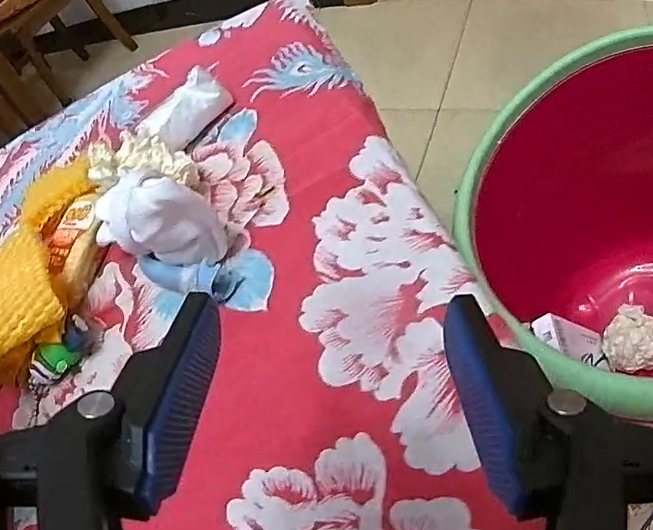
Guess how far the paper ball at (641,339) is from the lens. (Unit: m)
The distance from the camera to the paper ball at (641,339) is 0.387 meters.
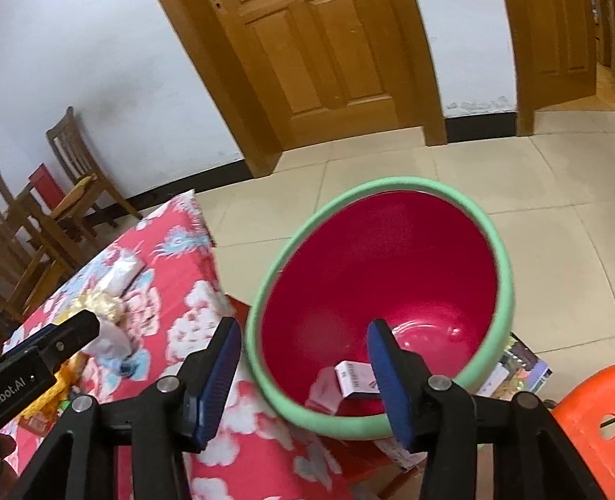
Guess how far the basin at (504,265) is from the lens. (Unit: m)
The distance from the camera to the basin at (504,265) is 0.195 meters.
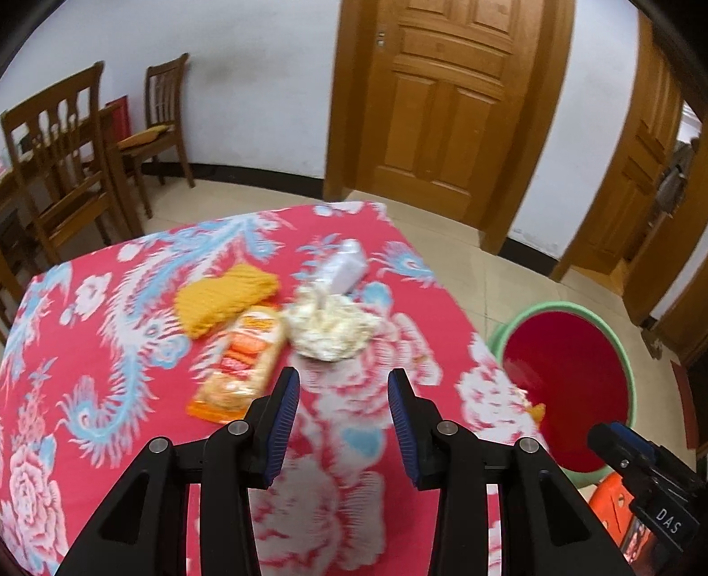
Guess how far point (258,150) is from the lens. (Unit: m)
The distance from the camera to point (258,150) is 1.376 meters.
